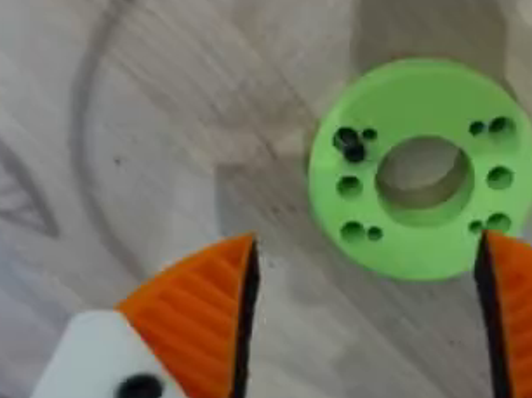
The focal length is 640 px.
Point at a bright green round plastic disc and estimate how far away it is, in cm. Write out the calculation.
Pixel: (416, 98)
Endpoints: (334, 240), (511, 97)
Size in the image = √((511 − 334)² + (240 − 97)²) = 228 px
Actual size ≈ 8.7 cm
Distance from the camera = focal length × actual size ÷ size in the image = 640 × 8.7 ÷ 228 = 24.4 cm
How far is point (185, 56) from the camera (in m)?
0.243
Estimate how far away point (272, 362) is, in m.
0.303
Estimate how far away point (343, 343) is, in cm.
29.9
